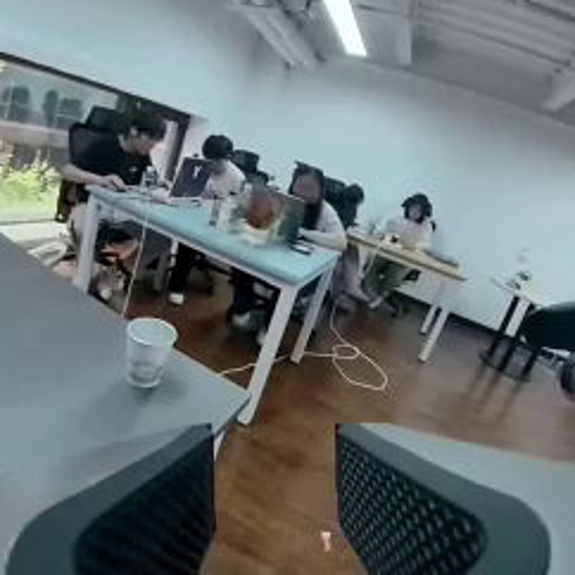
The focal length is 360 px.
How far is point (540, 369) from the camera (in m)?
3.506
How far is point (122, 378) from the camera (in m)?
0.517
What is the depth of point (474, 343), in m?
3.717
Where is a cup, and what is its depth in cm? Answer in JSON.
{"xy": [150, 350], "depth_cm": 49.7}
